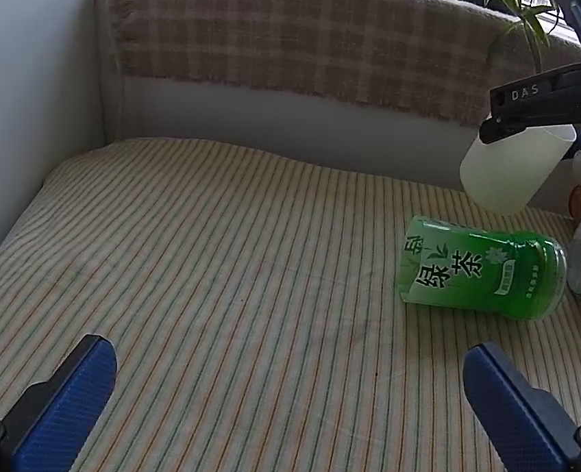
58 centimetres: is the green bottle at 480,277 farther than that from the camera? Return a boolean.
Answer: false
camera distance: the spot at 13,150 less than the striped cushion at 216,338? Return a boolean.
Answer: false
I'd like the distance from the camera to the spot at 260,91. Measure in centimetres. Number only.
Answer: 45.2
The spot at 577,355 vs the spot at 59,343: is the first one nearer the camera? Return a boolean.
Answer: false
Which one is less deep in the scene, the spot at 228,144 or the spot at 532,462?
Answer: spot at 532,462
Depth estimate for the spot at 324,371, please. Measure in centimetres. Number only.
Answer: 24.3
